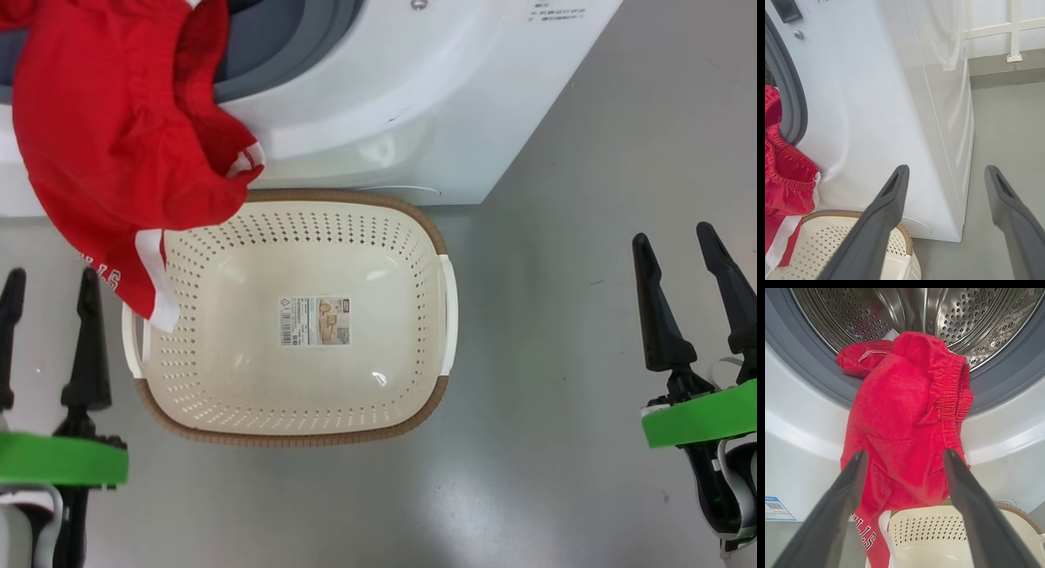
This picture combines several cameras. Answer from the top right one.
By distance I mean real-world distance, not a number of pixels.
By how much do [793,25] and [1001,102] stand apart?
75.5 cm

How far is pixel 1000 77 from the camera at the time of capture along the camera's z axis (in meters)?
0.824

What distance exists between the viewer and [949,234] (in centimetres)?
37.4

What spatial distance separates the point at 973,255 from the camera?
379 mm

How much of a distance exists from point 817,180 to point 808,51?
0.220 metres

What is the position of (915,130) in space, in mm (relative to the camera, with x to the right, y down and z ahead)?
(12, -10, 213)

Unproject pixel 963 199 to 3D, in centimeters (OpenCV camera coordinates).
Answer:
(13.0, 13.5, 41.4)

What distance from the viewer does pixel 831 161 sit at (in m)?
0.335

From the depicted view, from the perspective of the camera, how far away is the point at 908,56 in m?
0.182

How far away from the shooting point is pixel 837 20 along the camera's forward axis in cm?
16.1

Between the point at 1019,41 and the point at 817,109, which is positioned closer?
the point at 817,109

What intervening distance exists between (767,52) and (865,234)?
240 mm

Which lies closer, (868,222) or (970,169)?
(868,222)

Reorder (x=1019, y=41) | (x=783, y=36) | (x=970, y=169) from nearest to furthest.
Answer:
(x=783, y=36) < (x=970, y=169) < (x=1019, y=41)

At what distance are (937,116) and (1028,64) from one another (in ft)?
2.652

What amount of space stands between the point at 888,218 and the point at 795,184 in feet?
1.007

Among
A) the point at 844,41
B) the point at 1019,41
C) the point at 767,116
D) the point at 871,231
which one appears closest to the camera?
the point at 871,231

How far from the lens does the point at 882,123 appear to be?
0.222 m

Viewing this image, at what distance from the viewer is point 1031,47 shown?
0.899 meters

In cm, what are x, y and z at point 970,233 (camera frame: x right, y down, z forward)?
(14.7, 21.4, 41.4)

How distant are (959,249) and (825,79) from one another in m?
0.405

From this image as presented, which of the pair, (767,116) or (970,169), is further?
(970,169)

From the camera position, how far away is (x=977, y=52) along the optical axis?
3.134 feet
